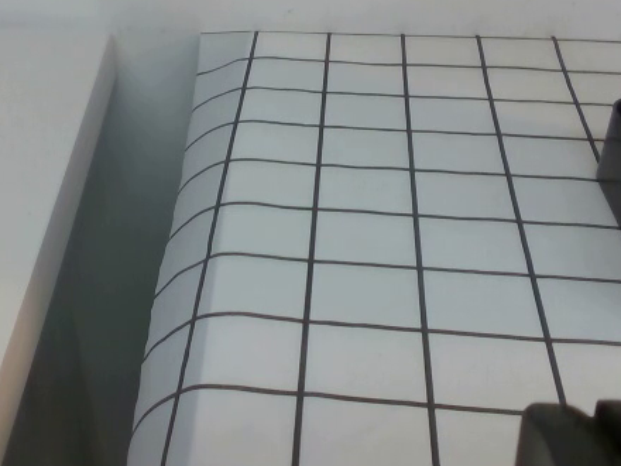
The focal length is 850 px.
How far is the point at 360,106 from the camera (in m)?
0.493

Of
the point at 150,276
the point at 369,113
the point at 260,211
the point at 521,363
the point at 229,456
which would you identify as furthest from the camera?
the point at 150,276

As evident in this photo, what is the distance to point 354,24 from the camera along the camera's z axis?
1.858 ft

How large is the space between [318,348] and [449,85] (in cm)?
23.4

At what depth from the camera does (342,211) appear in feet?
1.357

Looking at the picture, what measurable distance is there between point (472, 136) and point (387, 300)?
0.145 m

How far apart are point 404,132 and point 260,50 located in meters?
0.127

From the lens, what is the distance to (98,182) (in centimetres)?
63.7

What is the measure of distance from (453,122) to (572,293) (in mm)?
144

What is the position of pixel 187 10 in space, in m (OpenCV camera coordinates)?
(-0.081, -0.146, 0.560)

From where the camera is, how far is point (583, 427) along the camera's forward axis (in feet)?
0.339

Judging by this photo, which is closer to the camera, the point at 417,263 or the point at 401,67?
the point at 417,263

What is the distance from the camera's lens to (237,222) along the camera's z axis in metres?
0.404

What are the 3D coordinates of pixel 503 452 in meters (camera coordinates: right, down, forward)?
(0.067, 0.077, 0.305)

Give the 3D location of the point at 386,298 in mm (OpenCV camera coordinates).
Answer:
(32, 28, 365)

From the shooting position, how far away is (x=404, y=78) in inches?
20.55

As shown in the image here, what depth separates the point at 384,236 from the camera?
39.9cm

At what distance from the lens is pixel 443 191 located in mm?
430

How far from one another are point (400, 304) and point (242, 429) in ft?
0.307

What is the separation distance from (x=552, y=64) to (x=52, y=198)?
1.030 ft

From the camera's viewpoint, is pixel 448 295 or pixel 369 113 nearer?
pixel 448 295

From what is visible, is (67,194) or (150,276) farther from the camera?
(150,276)

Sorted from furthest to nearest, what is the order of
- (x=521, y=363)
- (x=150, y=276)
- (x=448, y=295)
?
(x=150, y=276), (x=448, y=295), (x=521, y=363)
